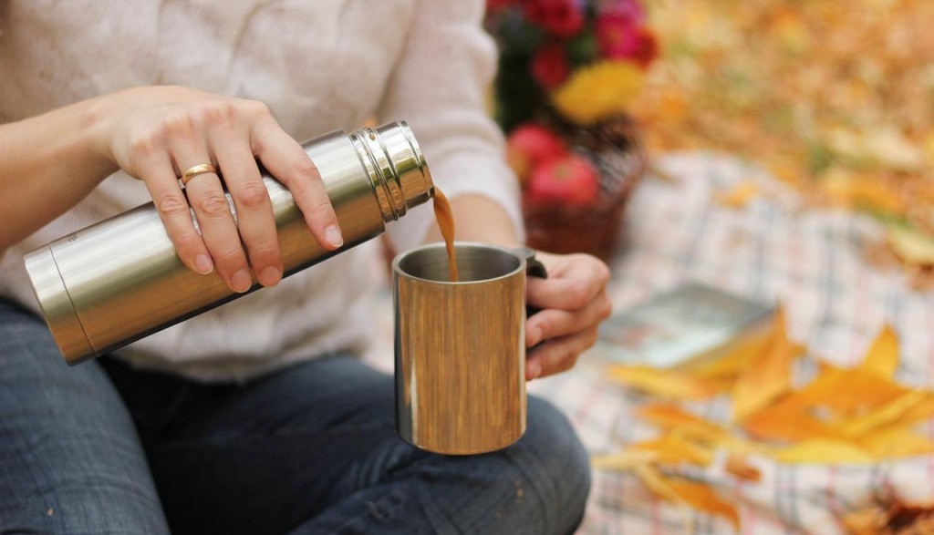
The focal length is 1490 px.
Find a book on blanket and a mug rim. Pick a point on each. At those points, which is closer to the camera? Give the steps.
Book on blanket: pixel (679, 326), depth ≈ 144.0 cm
Mug rim: pixel (457, 246), depth ≈ 87.7 cm
Comparison: 87.7 < 144.0
Closer to the camera: mug rim
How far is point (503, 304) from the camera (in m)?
0.82
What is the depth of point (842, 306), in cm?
151.9
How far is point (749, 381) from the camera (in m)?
1.32
